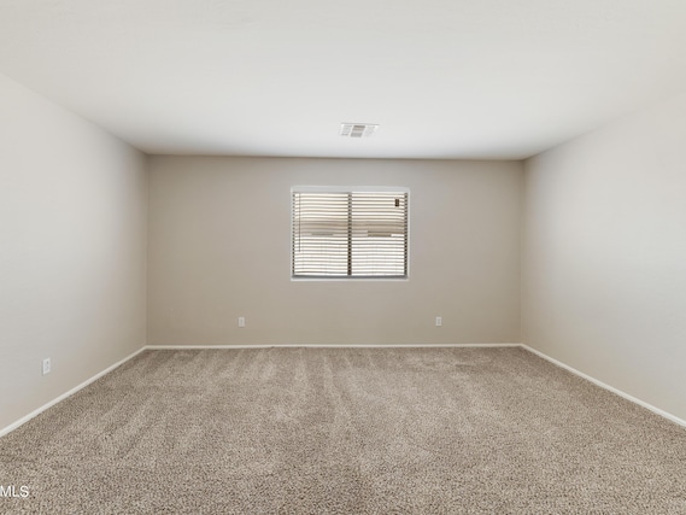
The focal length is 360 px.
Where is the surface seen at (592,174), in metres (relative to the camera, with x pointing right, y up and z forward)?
(2.36, 0.79, 3.55)

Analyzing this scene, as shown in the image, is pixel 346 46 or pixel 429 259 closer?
pixel 346 46

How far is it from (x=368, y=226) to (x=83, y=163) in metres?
3.10

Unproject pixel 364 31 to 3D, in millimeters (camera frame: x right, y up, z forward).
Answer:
(108, 1162, 1879)

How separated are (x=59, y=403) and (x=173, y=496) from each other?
1749 millimetres

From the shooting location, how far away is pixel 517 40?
1.98 m

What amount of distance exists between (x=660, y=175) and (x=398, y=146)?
2212mm

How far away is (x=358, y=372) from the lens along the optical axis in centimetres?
368

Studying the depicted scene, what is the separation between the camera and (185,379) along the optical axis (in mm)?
3378

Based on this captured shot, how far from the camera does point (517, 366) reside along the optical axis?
396cm

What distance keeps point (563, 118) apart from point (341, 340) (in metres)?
3.25

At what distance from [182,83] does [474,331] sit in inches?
164

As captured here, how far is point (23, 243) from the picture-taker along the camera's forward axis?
8.09 feet

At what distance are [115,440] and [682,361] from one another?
3934mm

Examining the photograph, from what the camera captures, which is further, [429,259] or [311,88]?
[429,259]

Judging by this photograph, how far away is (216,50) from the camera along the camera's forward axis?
6.59 ft

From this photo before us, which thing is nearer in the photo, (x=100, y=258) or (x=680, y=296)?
(x=680, y=296)

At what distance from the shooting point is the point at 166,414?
264cm

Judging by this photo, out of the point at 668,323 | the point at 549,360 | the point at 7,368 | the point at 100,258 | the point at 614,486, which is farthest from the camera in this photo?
the point at 549,360

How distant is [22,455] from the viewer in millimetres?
2076

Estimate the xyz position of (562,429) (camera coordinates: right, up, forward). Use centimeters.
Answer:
(150, -118, 256)

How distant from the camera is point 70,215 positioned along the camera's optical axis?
117 inches

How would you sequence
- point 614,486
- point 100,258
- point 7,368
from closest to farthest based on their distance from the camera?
point 614,486, point 7,368, point 100,258
